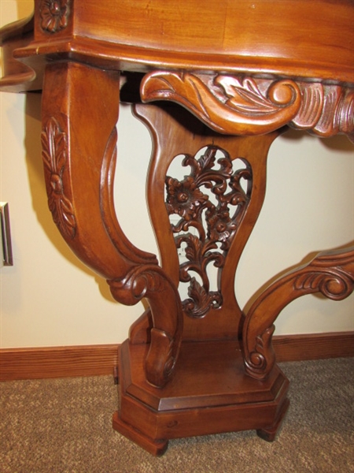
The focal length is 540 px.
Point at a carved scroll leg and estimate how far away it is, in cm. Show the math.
Pixel: (94, 199)
Edges: (53, 65), (164, 381)
Span in pixels = √((164 − 53)² + (381 − 65)²) = 335 px
True span ≈ 59.2 cm
Distance = focal length × true span ÷ span in pixels = 540 × 59.2 ÷ 335 = 95.4 cm
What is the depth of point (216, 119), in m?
0.90
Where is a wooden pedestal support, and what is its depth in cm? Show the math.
Pixel: (197, 397)
Edges: (121, 399), (286, 392)
Span in pixels = √((286 − 121)² + (399 − 392)²) = 165 px
True span ≈ 38.3 cm
Distance = focal length × true span ÷ span in pixels = 540 × 38.3 ÷ 165 = 125.3 cm
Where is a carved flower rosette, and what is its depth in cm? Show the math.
Pixel: (57, 177)
Edges: (50, 119), (68, 237)
Span in pixels = √((68 − 50)² + (237 − 119)²) = 119 px
True span ≈ 20.8 cm
Distance = focal length × true span ÷ span in pixels = 540 × 20.8 ÷ 119 = 94.4 cm
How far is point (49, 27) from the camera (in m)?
0.88
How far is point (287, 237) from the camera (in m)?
1.59
